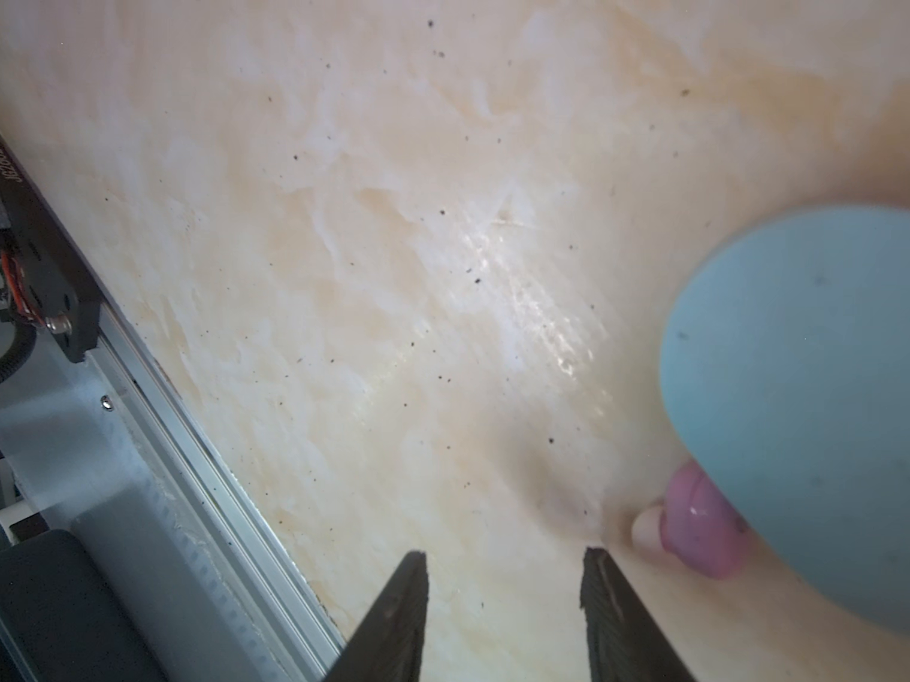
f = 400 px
1. To center the gripper's aim on the blue case located at <887, 405>, which vertical direction in the camera picture?
up
2. side-to-side offset of the off-centre earbud located at <701, 528> from fingertips
In m, please. Round it. Number only. Count right as positive.
0.04
3. what is distance of the blue case located at <887, 405> to the camera
In m, please. Round it. Number only.
0.05
4. How much should the hand move up or down, in its own frame, to line up with the off-centre earbud located at <701, 528>? In m, please. Round it. Number only. Count down as positive.
-0.02
5. is the blue case located at <887, 405> more right than the gripper fingers
Answer yes or no.
Yes
